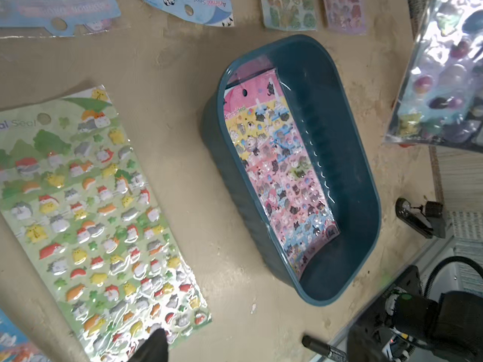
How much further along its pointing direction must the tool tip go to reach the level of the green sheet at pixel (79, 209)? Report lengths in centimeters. About 11.1 cm.
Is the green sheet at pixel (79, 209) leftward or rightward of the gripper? Left.
